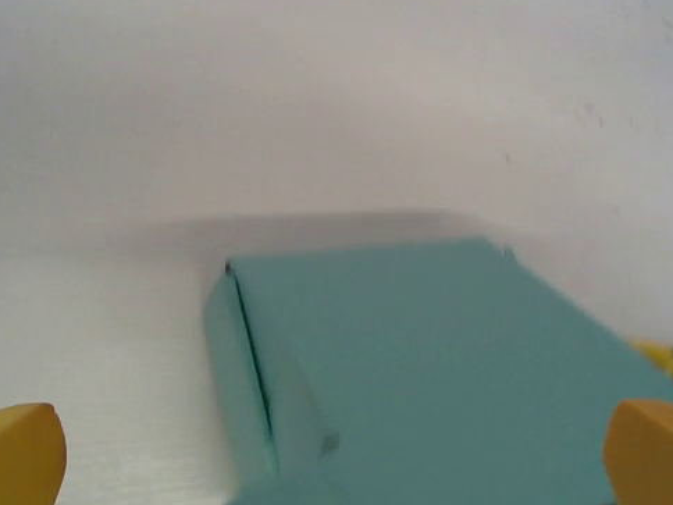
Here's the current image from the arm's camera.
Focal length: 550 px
<question>From the camera, how far is pixel [102, 465]? (Unit: centimeters)</question>
<answer>About 21.9 cm.</answer>
<question>which one is more distant pixel [32, 277] or pixel [39, 426]</question>
<answer>I'd go with pixel [32, 277].</answer>
<question>how far is it pixel [616, 440] to pixel [102, 465]
(Unit: centimeters)</question>
<answer>19.7 cm or so.</answer>
